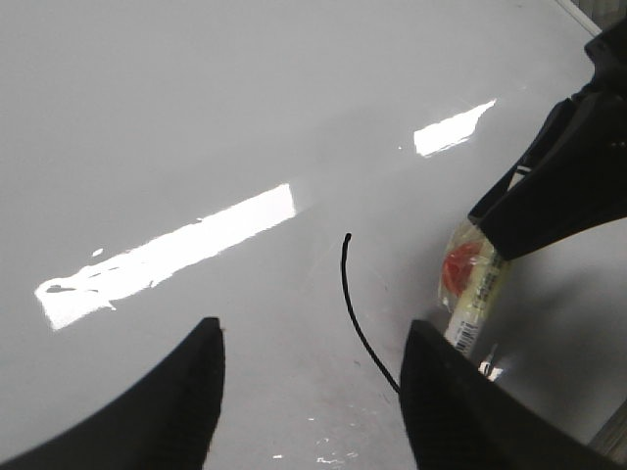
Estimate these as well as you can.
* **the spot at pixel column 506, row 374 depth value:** 10.6 inches.
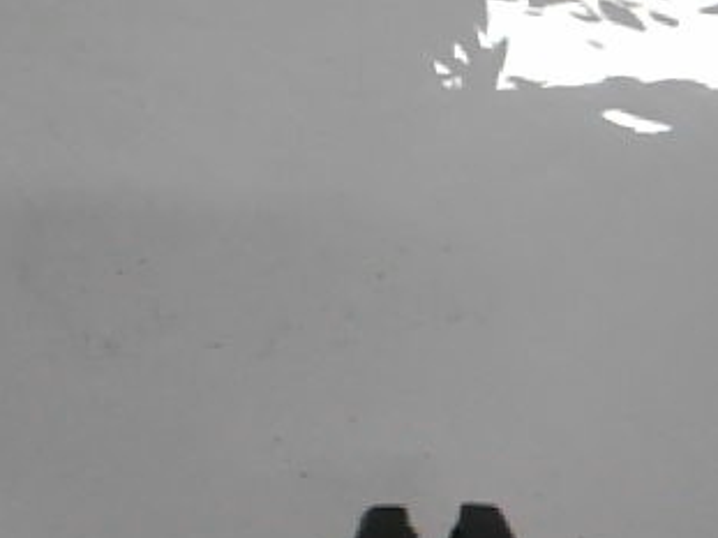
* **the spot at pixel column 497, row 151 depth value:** 7.1 inches.
